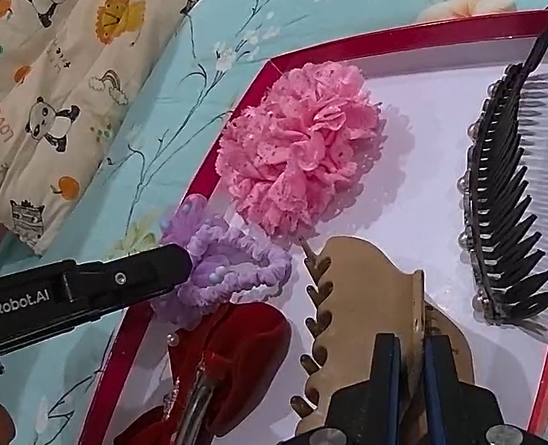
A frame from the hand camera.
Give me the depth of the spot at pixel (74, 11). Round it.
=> About 48 cm.
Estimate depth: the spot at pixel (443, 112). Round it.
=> About 21 cm.
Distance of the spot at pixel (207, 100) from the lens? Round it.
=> About 37 cm.
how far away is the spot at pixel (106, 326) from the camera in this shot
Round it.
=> About 31 cm.
